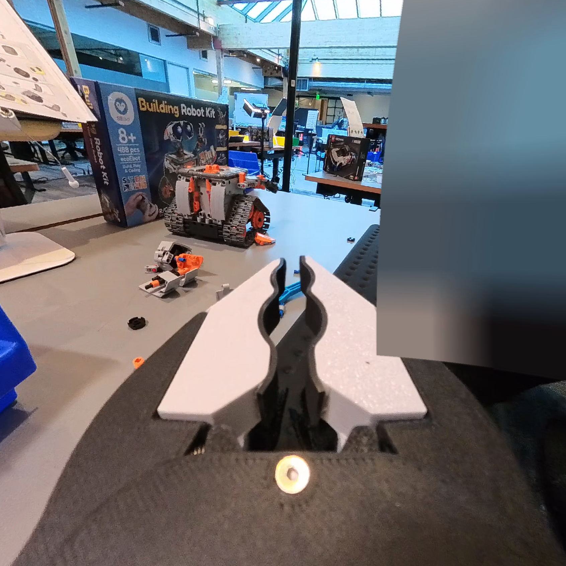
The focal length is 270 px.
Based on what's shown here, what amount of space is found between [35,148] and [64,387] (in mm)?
5172

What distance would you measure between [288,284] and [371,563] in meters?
0.34

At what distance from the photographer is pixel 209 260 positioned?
0.43 meters

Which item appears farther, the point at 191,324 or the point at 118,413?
the point at 191,324

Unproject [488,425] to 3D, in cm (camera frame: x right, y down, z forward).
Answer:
(4.7, 3.2, 5.8)

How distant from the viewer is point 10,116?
1.081 feet

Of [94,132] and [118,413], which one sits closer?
[118,413]

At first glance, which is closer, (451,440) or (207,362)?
(451,440)

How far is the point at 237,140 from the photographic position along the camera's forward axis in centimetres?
293.6

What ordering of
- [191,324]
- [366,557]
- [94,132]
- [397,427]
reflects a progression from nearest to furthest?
[366,557]
[397,427]
[191,324]
[94,132]

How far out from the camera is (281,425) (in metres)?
0.18

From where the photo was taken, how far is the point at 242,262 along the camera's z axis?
0.43m

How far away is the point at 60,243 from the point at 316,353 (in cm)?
52.6

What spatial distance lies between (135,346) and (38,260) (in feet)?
0.82

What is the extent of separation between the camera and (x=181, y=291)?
347mm

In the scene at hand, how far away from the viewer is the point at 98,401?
0.683 ft

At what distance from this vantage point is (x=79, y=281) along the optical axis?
0.35m

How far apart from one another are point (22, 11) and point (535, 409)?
8763 millimetres

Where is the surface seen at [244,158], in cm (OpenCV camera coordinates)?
(-12.9, -42.2, 92.8)

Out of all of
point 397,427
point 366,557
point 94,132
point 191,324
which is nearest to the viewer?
point 366,557

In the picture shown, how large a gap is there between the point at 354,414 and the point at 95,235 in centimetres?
55.5

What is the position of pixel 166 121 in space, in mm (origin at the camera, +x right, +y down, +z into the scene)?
(-220, -307, 528)

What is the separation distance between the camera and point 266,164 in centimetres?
487.3
